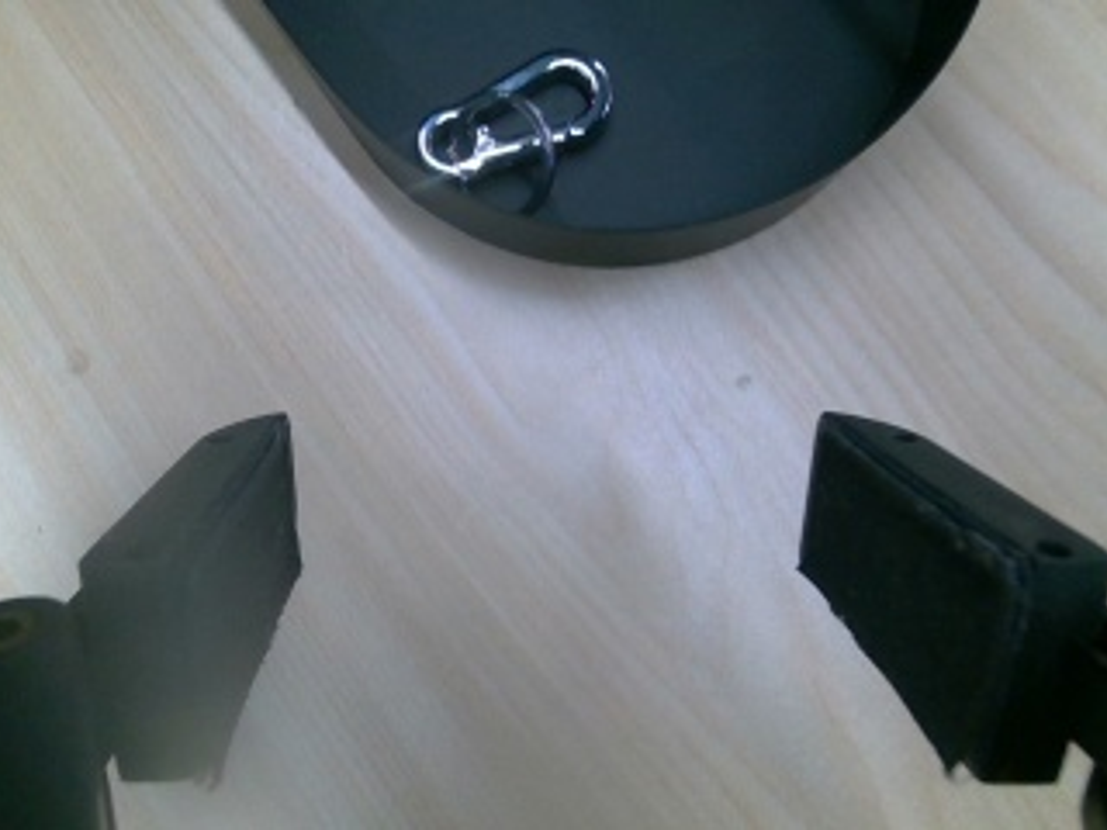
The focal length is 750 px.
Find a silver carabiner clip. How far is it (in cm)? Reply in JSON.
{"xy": [465, 153], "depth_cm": 18.3}
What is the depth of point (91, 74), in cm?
19.2
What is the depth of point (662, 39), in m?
0.184
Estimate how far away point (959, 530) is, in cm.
7.1
